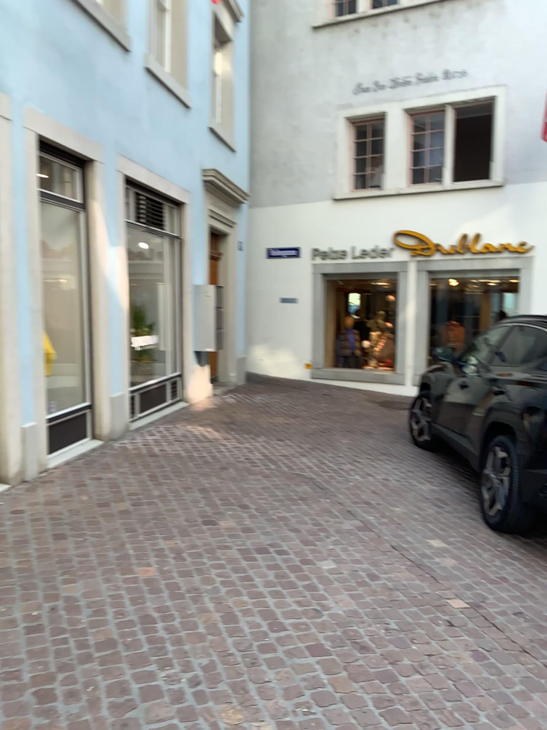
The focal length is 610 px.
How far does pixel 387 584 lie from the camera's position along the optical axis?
3328 millimetres

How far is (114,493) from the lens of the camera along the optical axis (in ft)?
14.4

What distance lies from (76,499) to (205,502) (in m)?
0.89

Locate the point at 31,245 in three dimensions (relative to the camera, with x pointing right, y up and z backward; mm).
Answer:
(-1805, 872, -4500)

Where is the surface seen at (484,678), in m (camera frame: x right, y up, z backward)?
(0.88, -1.32, -2.54)

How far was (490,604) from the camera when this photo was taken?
3225 mm

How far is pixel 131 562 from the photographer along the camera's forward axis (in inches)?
130

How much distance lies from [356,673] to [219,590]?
856 mm

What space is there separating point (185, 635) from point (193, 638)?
4cm

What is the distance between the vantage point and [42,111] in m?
4.64

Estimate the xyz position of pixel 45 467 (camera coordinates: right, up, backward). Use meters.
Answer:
(-1.82, -0.83, -4.81)

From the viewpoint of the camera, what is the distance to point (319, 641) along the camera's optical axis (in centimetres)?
269

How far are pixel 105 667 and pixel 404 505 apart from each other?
2.91m

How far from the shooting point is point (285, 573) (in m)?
3.34

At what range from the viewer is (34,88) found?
15.0 ft

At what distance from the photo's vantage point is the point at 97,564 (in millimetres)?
3232
